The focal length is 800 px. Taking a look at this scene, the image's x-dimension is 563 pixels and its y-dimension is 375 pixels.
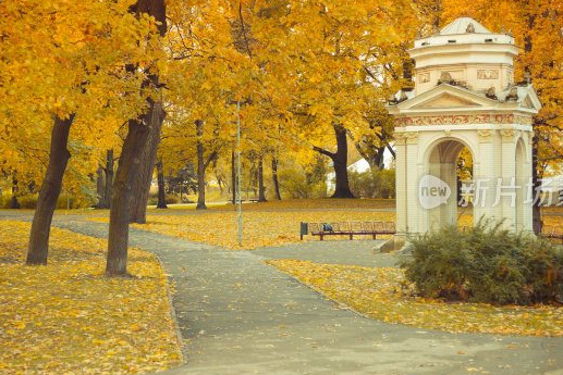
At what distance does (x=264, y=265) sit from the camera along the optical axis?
22.7 meters

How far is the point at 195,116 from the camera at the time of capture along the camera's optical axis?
14.4 m

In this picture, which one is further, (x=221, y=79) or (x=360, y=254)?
(x=360, y=254)

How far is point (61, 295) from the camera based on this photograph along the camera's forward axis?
52.2 feet

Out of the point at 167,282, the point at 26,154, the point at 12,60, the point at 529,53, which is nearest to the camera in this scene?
the point at 12,60

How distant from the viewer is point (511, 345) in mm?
11664

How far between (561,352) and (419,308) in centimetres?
464

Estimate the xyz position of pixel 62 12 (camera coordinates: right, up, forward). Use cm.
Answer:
(-337, 271, 1219)

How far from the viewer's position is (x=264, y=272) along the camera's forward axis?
21.1 metres

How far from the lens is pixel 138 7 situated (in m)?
16.5

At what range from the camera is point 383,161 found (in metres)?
69.2

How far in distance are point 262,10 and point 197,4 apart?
905 inches

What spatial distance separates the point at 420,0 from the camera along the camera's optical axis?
36.7 metres

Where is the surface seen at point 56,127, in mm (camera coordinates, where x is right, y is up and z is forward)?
(-5705, 1519, 19981)

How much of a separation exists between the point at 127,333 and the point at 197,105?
4629mm

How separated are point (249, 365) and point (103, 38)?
714 centimetres

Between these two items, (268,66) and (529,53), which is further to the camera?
(529,53)

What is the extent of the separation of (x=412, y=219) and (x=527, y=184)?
386 cm

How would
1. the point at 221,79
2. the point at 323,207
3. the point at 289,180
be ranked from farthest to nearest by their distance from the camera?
the point at 289,180, the point at 323,207, the point at 221,79

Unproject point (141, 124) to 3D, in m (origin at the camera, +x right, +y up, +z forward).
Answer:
(-3.08, 1.38, 17.41)

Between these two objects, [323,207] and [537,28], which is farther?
[323,207]

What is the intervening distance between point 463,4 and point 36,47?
2401 cm

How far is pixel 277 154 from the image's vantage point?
2095 inches
